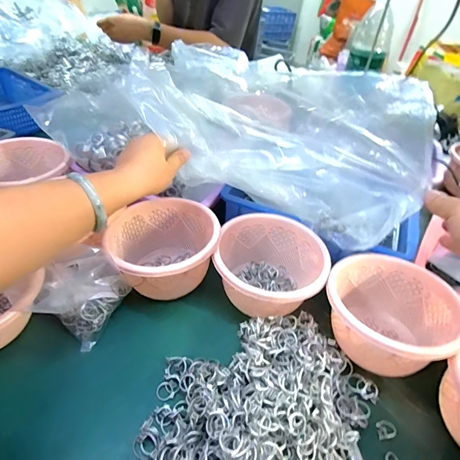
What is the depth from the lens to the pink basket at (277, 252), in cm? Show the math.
Edges: (213, 263), (331, 263)
True size across the line of sight ≈ 16.1 cm
Apparent size = 331 - 213 = 118 px
Focal length ≈ 320 px
Distance from the camera = focal length * true size / apparent size = 320 * 16.1 / 118 = 43.7 cm
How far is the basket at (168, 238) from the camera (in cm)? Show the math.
Edges: (102, 242), (218, 242)
True size across the line of sight ≈ 16.0 cm
Apparent size = 218 - 102 = 116 px
Distance from the camera = focal length * true size / apparent size = 320 * 16.0 / 116 = 44.1 cm
